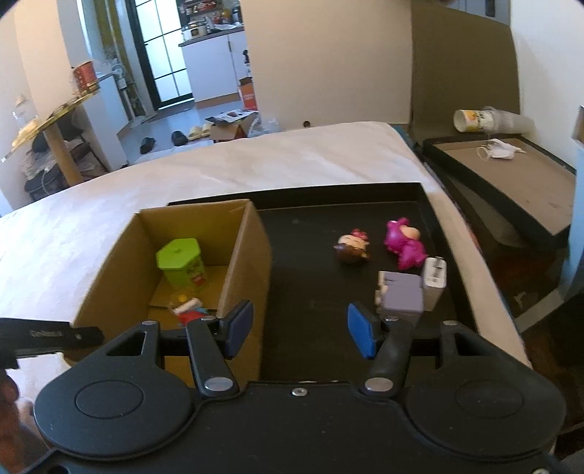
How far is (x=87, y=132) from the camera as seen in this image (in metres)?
1.148

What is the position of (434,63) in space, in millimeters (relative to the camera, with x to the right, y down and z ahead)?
(317, -419, 486)

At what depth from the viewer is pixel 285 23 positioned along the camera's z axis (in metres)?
0.982

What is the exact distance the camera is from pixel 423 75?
0.505m

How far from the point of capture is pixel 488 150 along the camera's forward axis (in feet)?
1.526

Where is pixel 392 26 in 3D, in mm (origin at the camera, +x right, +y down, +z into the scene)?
(456, -1058, 981)

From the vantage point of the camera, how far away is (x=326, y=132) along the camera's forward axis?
1.729 ft

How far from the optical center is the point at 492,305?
22.0 centimetres

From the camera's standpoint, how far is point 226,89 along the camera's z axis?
2.118 meters

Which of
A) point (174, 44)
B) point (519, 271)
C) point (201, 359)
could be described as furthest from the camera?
point (174, 44)

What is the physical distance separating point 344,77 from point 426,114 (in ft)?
2.734

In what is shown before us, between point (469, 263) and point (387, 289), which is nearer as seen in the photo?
point (387, 289)

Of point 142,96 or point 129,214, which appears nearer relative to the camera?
point 129,214

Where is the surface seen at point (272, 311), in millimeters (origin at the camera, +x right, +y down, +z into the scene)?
(-27, 71, 262)

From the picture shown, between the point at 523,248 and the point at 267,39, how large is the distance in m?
1.311

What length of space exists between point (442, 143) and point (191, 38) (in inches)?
91.89

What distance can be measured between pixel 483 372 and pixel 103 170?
1.877 m

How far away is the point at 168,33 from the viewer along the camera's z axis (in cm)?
193.5

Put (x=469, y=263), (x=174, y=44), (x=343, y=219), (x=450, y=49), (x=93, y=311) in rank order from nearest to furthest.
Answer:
(x=93, y=311) < (x=469, y=263) < (x=343, y=219) < (x=450, y=49) < (x=174, y=44)

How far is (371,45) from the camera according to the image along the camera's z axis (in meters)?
1.063

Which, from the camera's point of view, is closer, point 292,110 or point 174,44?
point 292,110

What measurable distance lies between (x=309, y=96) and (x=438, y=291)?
1310mm

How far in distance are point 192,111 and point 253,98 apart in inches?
33.74
